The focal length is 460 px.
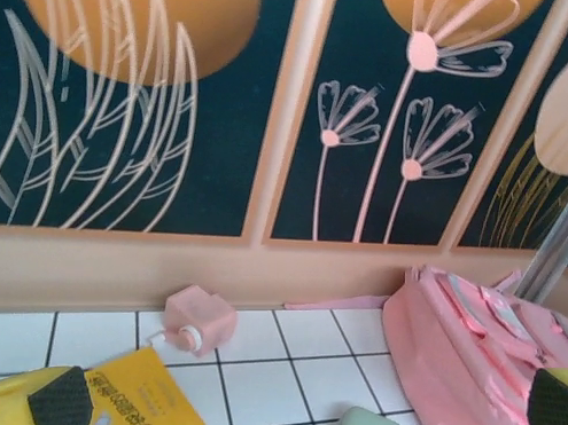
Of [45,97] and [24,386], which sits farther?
[45,97]

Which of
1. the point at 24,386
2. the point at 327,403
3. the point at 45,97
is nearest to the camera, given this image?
the point at 24,386

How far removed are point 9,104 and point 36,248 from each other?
18.2cm

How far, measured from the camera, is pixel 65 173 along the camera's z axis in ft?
1.763

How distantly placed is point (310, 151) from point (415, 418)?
0.380 m

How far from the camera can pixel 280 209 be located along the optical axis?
25.40 inches

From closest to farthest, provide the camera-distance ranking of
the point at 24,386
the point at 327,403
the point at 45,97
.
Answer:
the point at 24,386, the point at 45,97, the point at 327,403

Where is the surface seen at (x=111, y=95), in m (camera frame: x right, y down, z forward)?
(-0.189, -0.128, 0.507)

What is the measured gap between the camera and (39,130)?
0.505m

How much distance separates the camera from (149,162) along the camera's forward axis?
55.8 centimetres

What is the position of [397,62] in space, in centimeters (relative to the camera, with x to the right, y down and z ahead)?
(14.6, -19.2, 57.8)

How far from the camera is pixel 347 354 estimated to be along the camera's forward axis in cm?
65.6

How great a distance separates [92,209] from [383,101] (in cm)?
39.7

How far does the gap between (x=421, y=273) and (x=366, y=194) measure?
5.70 inches

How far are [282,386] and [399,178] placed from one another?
1.121 ft

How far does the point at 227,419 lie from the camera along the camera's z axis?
0.519m

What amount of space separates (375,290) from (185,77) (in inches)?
18.89

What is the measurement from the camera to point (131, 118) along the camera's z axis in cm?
52.6

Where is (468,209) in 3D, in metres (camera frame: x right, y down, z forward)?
(0.312, -0.006, 0.752)

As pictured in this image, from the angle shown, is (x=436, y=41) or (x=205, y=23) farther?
(x=436, y=41)

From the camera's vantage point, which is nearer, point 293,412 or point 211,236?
point 293,412

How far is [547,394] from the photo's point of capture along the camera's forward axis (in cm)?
8.5

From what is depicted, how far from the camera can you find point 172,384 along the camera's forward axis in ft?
1.728
